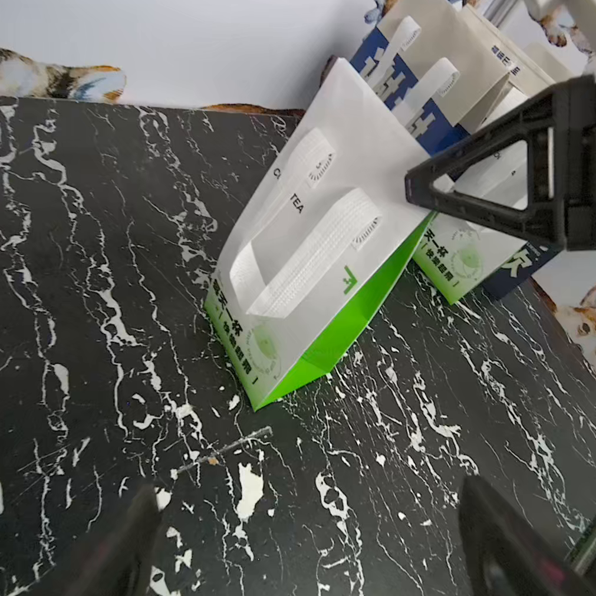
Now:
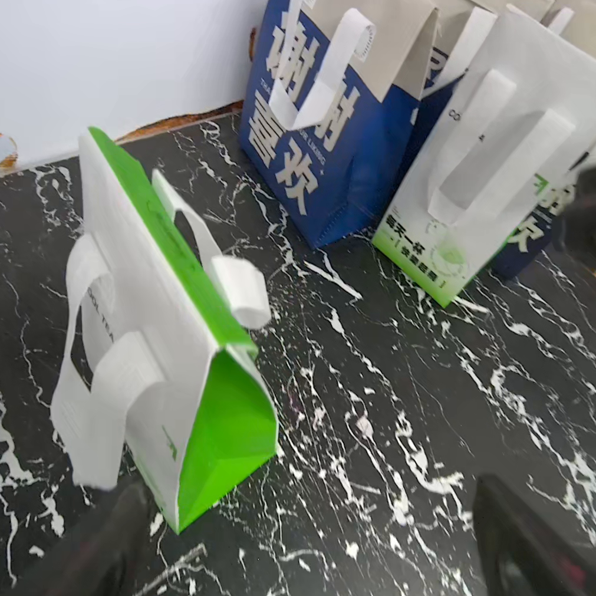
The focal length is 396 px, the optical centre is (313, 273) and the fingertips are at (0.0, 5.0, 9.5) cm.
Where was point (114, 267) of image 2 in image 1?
[339, 152]
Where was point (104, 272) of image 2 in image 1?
[333, 152]
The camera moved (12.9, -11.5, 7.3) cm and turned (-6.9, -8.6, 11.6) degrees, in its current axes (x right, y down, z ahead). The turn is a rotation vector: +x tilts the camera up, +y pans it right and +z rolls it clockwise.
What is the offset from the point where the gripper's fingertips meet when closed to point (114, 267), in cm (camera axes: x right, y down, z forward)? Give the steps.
In image 1: (339, 152)
Lens distortion: small
Without the rotation = (339, 152) rotated by (6.9, 8.6, -11.6) degrees = (370, 86)
Shift in x = 370 - 114 = 256 px
Pixels from centre = 370 - 313 = 57 px
Depth = (focal length * move right - pixels from centre * move ahead) / shift = (396 * 12.9 - 57 * 7.3) / 256 = (5108.4 - 416.1) / 256 = 4692.3 / 256 = 18.3 cm
Right of the camera = (x - centre x) * depth / focal length = (114 - 313) * 18.3 / 396 = -9.2 cm
Down from the camera = (y - centre y) * depth / focal length = (267 - 273) * 18.3 / 396 = -0.3 cm
From the fingertips = (right, down, depth) - fingertips = (-9.2, -0.3, 18.3) - (0.0, 5.0, 9.5) = (-9.2, -5.3, 8.8) cm
Between the fingers? no
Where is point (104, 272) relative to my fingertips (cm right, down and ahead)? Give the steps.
In image 1: (333, 152)
Lens distortion: small
Without the rotation = (333, 152) rotated by (6.9, 8.6, -11.6) degrees = (364, 88)
Shift in x = 364 - 104 = 260 px
Pixels from centre = 364 - 313 = 51 px
Depth = (focal length * move right - pixels from centre * move ahead) / shift = (396 * 12.9 - 51 * 7.3) / 260 = (5108.4 - 372.3) / 260 = 4736.1 / 260 = 18.2 cm
Right of the camera = (x - centre x) * depth / focal length = (104 - 313) * 18.2 / 396 = -9.6 cm
Down from the camera = (y - centre y) * depth / focal length = (272 - 273) * 18.2 / 396 = 0.0 cm
From the fingertips = (right, down, depth) - fingertips = (-9.6, 0.0, 18.2) - (0.0, 5.0, 9.5) = (-9.6, -5.0, 8.7) cm
Between the fingers? no
